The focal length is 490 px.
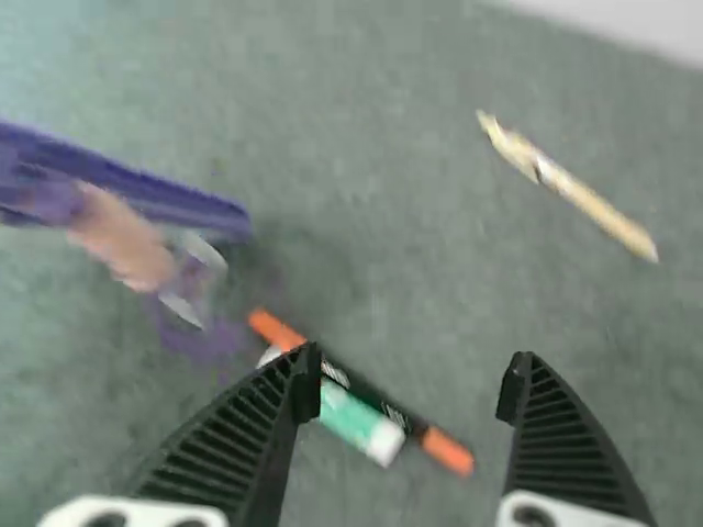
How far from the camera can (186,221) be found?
23.7 centimetres

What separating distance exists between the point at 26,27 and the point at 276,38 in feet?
0.61

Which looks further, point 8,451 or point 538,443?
point 8,451

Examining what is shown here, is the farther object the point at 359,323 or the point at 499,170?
the point at 499,170

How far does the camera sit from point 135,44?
0.36m

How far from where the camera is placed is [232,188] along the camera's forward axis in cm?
31.1

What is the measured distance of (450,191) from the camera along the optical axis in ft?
1.02

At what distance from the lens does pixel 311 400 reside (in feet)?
0.38

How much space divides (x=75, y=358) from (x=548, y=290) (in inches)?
10.48

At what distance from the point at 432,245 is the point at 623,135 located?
15.5 cm

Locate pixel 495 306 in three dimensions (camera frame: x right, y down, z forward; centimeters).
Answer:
(7.6, 2.4, 28.3)

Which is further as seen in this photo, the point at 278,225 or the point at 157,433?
the point at 278,225

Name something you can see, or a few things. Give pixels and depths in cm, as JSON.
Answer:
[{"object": "orange-tipped marker", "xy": [444, 450], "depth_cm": 25.0}, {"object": "green-white stick", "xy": [352, 423], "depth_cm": 25.7}]

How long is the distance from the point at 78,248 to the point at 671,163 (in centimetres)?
37.4

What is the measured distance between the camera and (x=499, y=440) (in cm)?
25.6

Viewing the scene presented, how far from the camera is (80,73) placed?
34.6 centimetres

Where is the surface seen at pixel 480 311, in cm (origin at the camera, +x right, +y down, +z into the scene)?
(6.7, 2.7, 28.2)

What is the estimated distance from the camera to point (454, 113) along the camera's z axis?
336 millimetres
